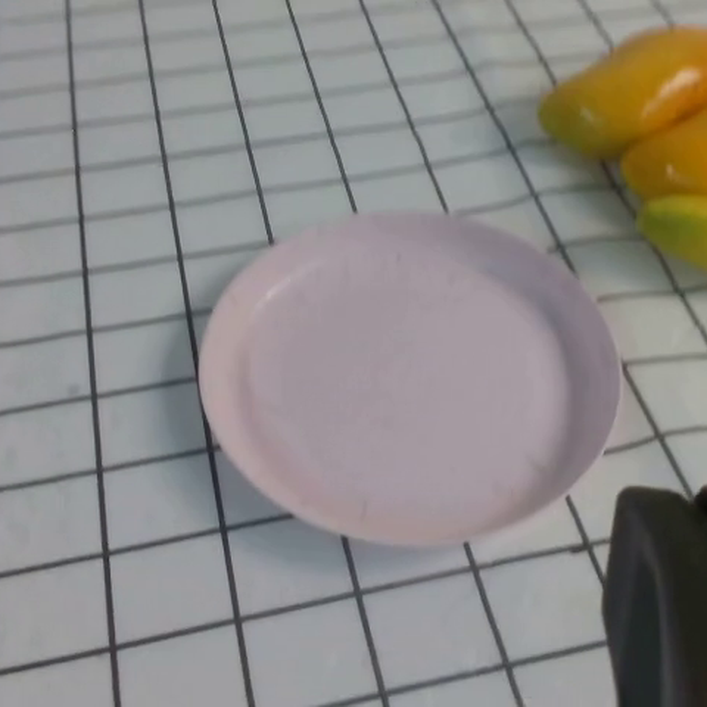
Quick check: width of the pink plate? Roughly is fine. Approximately 7 inches
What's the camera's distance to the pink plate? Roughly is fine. Approximately 16 inches
